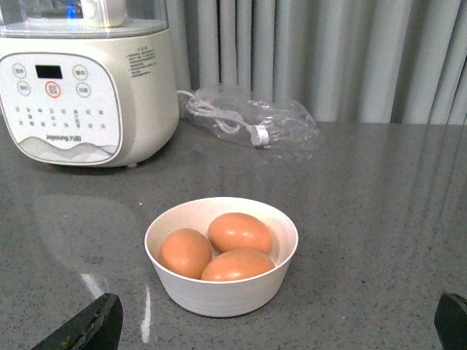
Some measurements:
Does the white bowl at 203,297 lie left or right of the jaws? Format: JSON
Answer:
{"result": "left"}
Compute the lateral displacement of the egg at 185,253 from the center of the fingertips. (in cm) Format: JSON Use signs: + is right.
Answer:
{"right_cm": -4.9}
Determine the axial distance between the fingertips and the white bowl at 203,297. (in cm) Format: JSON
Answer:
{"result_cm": 12.9}
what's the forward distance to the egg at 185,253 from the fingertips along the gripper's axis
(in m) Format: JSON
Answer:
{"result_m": 0.164}
